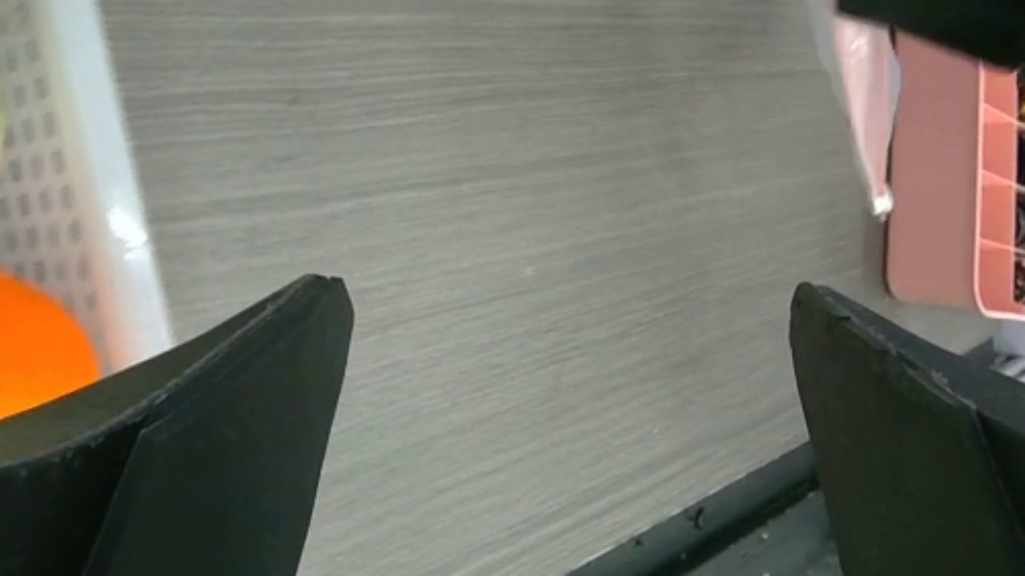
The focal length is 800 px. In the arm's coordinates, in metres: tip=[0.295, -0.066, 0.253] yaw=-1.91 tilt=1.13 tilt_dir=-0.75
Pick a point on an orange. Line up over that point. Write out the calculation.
Orange: at (7, 350)
Where the gripper would land: (195, 279)
Offset right in the picture ≈ -0.073 m
Offset up in the picture ≈ -0.016 m
Picture right, in the arm's axes = (cos(yaw), sin(yaw)) = (cos(-1.91), sin(-1.91)) = (-0.333, -0.943)
Picture up, in the arm's axes = (-sin(yaw), cos(yaw)) = (0.943, -0.333)
Move = offset right × picture right + offset up × picture up = -0.073 × (-0.333, -0.943) + (-0.016) × (0.943, -0.333) = (0.009, 0.074) m
Goal = tip + move = (0.295, -0.066) + (0.009, 0.074) = (0.304, 0.008) m
Distance to move = √(0.009² + 0.074²) = 0.075 m
Lined up already (within 0.02 m)? 0.075 ≥ 0.02, so no
